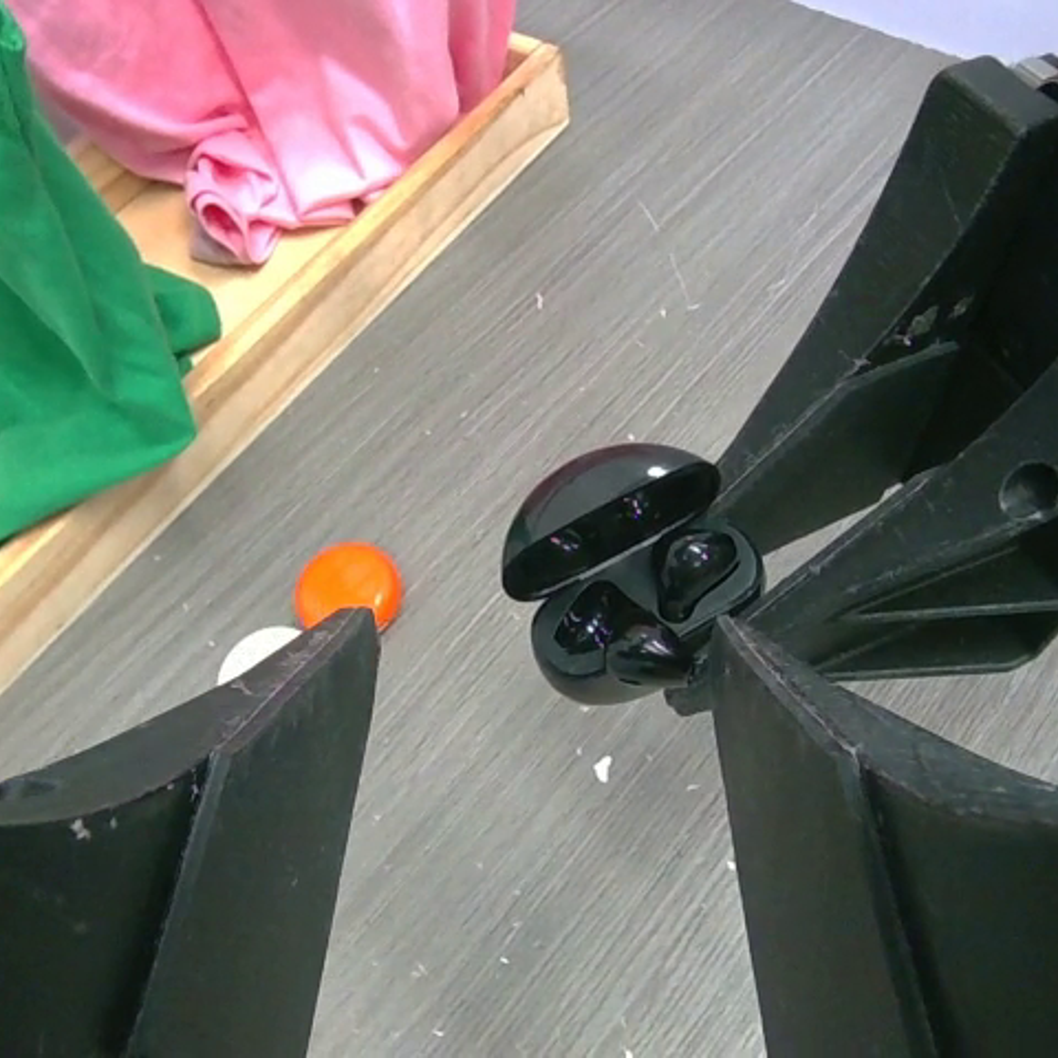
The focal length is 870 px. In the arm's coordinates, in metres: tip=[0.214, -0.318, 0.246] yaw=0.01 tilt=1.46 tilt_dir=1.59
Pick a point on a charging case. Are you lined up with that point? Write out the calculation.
Charging case: at (618, 580)
Going straight down, the gripper lands at: (549, 669)
Error right in the picture: about 0.013 m
Error up in the picture: about 0.017 m
Picture right, in the arm's axes = (cos(yaw), sin(yaw)) = (cos(0.01), sin(0.01)) = (1.000, 0.010)
Picture up, in the arm's axes = (-sin(yaw), cos(yaw)) = (-0.010, 1.000)
Move = error right * picture right + error up * picture up = 0.013 * (1.000, 0.010) + 0.017 * (-0.010, 1.000) = (0.013, 0.017) m
Target = tip + move = (0.214, -0.318) + (0.013, 0.017) = (0.227, -0.301) m
Length of the move = sqrt(0.013^2 + 0.017^2) = 0.021 m
Lined up (within 0.02 m)? 0.021 >= 0.02, so no
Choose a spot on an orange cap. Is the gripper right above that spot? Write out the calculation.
Orange cap: at (347, 585)
Going straight down, the gripper lands at: (549, 669)
Error right in the picture: about -0.115 m
Error up in the picture: about 0.128 m
Picture right, in the arm's axes = (cos(yaw), sin(yaw)) = (cos(0.01), sin(0.01)) = (1.000, 0.010)
Picture up, in the arm's axes = (-sin(yaw), cos(yaw)) = (-0.010, 1.000)
Move = error right * picture right + error up * picture up = -0.115 * (1.000, 0.010) + 0.128 * (-0.010, 1.000) = (-0.116, 0.127) m
Target = tip + move = (0.214, -0.318) + (-0.116, 0.127) = (0.098, -0.191) m
Length of the move = sqrt((-0.116)^2 + 0.127^2) = 0.172 m
Lined up (within 0.02 m)? 0.172 >= 0.02, so no
